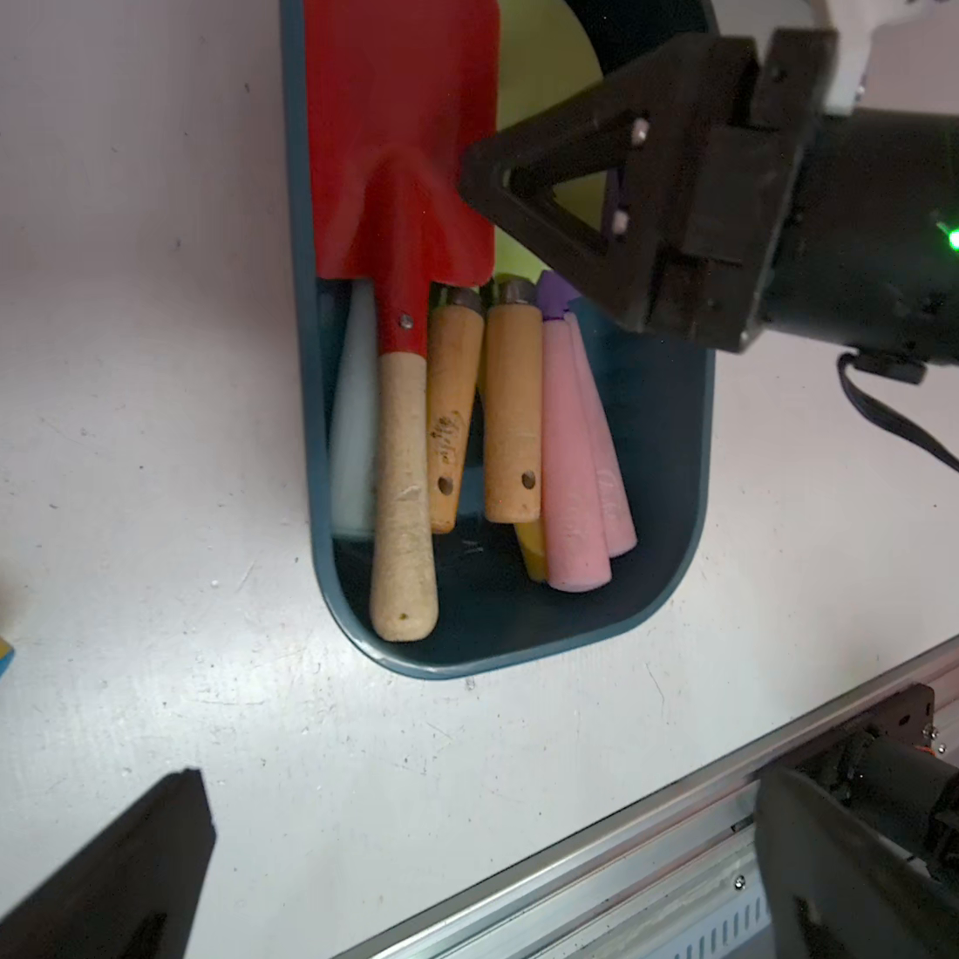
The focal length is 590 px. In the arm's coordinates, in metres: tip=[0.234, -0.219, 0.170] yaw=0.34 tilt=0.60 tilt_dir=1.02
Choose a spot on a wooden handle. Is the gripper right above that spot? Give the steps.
Wooden handle: at (401, 579)
Where the gripper would land: (330, 623)
Offset right in the picture: about 0.022 m
Offset up in the picture: about 0.010 m
Picture right, in the arm's axes = (cos(yaw), sin(yaw)) = (cos(0.34), sin(0.34)) = (0.943, 0.333)
Picture up, in the arm's axes = (-sin(yaw), cos(yaw)) = (-0.333, 0.943)
Move = offset right * picture right + offset up * picture up = 0.022 * (0.943, 0.333) + 0.010 * (-0.333, 0.943) = (0.017, 0.017) m
Goal = tip + move = (0.234, -0.219) + (0.017, 0.017) = (0.251, -0.202) m
Distance to move = sqrt(0.017^2 + 0.017^2) = 0.024 m
Lined up (within 0.02 m)? 0.024 >= 0.02, so no
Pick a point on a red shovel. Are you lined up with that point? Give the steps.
Red shovel: at (401, 34)
Where the gripper would land: (330, 623)
Offset right in the picture: about 0.031 m
Offset up in the picture: about 0.172 m
Picture right, in the arm's axes = (cos(yaw), sin(yaw)) = (cos(0.34), sin(0.34)) = (0.943, 0.333)
Picture up, in the arm's axes = (-sin(yaw), cos(yaw)) = (-0.333, 0.943)
Move = offset right * picture right + offset up * picture up = 0.031 * (0.943, 0.333) + 0.172 * (-0.333, 0.943) = (-0.028, 0.173) m
Goal = tip + move = (0.234, -0.219) + (-0.028, 0.173) = (0.206, -0.046) m
Distance to move = sqrt((-0.028)^2 + 0.173^2) = 0.175 m
Lined up (within 0.02 m)? 0.175 >= 0.02, so no
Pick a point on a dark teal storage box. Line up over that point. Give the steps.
Dark teal storage box: at (506, 619)
Where the gripper would land: (330, 623)
Offset right in the picture: about 0.071 m
Offset up in the picture: about -0.015 m
Picture right, in the arm's axes = (cos(yaw), sin(yaw)) = (cos(0.34), sin(0.34)) = (0.943, 0.333)
Picture up, in the arm's axes = (-sin(yaw), cos(yaw)) = (-0.333, 0.943)
Move = offset right * picture right + offset up * picture up = 0.071 * (0.943, 0.333) + (-0.015) * (-0.333, 0.943) = (0.072, 0.009) m
Goal = tip + move = (0.234, -0.219) + (0.072, 0.009) = (0.306, -0.210) m
Distance to move = sqrt(0.072^2 + 0.009^2) = 0.073 m
Lined up before moving (within 0.02 m)? 0.073 >= 0.02, so no
